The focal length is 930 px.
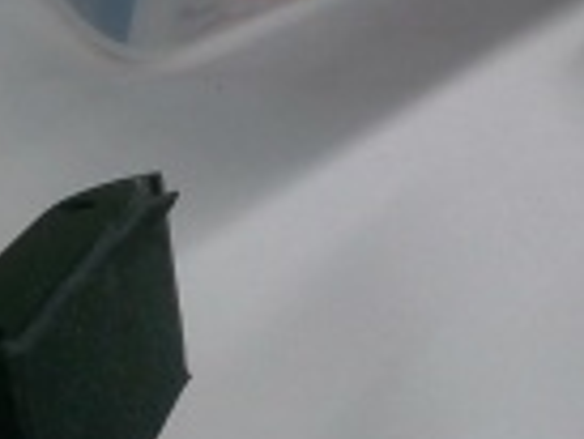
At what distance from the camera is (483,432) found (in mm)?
170

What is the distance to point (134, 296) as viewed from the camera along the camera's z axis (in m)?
0.096

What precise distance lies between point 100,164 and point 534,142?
97 mm

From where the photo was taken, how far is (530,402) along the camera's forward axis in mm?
174

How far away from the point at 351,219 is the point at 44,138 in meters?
0.063

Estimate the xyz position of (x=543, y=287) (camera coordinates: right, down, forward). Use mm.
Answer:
(54, 14, 190)

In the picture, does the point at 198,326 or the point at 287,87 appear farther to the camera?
the point at 287,87

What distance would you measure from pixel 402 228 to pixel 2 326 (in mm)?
125

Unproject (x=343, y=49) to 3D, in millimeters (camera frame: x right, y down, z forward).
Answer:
(13, -40, 220)

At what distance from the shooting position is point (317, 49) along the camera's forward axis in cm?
21.8

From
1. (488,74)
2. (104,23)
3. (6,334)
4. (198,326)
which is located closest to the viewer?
(6,334)

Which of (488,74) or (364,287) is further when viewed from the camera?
(488,74)

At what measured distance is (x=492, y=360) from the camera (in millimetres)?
179

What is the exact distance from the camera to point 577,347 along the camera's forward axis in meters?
0.183

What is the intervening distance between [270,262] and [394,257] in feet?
0.084

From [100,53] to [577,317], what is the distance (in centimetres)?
11.7

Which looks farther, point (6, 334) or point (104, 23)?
point (104, 23)

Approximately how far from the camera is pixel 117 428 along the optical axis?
0.091 meters

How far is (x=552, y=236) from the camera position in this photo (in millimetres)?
198

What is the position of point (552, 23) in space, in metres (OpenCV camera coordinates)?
(0.068, -0.051, 0.237)

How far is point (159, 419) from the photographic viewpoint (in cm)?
10.2

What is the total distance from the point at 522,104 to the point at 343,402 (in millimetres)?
92

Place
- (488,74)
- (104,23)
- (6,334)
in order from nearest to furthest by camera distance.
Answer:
(6,334), (104,23), (488,74)
